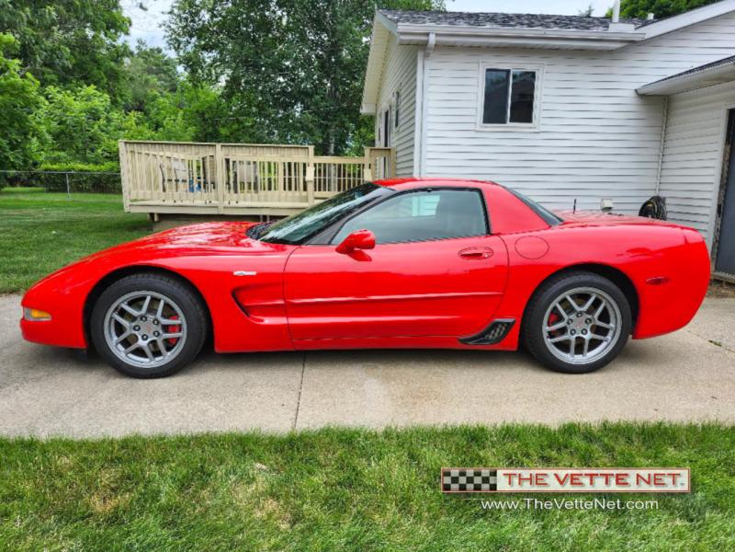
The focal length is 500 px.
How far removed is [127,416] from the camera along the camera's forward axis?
2664mm

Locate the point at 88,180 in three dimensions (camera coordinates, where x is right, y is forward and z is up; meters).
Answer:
(-14.48, 25.98, 4.94)

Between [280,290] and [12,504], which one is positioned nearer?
[12,504]

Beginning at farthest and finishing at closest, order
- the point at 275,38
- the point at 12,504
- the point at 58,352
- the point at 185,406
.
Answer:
the point at 275,38, the point at 58,352, the point at 185,406, the point at 12,504

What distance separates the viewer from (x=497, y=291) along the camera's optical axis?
321 cm

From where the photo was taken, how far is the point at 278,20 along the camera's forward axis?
64.9 feet

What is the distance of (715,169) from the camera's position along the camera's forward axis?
7230mm

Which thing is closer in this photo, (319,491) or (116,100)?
(319,491)

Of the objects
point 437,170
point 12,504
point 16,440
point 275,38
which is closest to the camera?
point 12,504

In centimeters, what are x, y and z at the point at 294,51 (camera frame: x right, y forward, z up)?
(-268, 1839, 826)

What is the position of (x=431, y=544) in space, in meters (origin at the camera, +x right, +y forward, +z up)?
(0.22, 1.74, -0.93)

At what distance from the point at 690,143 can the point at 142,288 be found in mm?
8400

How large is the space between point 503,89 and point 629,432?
7453 mm

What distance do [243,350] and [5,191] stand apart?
26071mm

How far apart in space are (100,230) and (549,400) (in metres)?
10.1

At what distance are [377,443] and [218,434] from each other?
78cm

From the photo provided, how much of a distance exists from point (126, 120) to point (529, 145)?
3157cm

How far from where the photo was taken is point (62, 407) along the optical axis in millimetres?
2760

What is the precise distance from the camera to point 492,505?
6.44 ft

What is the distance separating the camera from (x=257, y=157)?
33.0 feet

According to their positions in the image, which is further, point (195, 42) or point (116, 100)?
point (116, 100)

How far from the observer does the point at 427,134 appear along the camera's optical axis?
870 cm

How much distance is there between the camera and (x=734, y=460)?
2.29m
